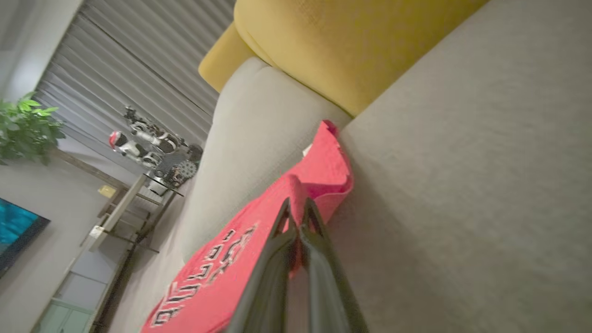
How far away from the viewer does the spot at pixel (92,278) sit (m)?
Approx. 1.945 metres.
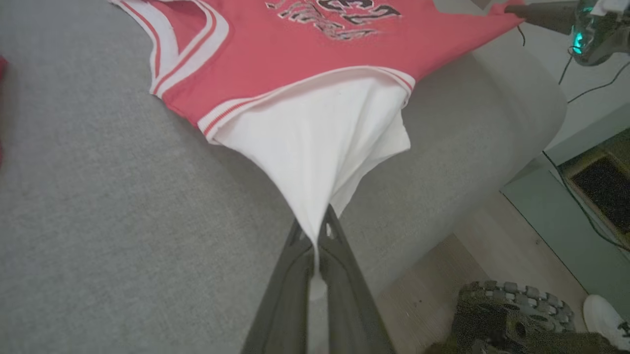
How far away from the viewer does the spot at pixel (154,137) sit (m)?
Approx. 0.171 metres.
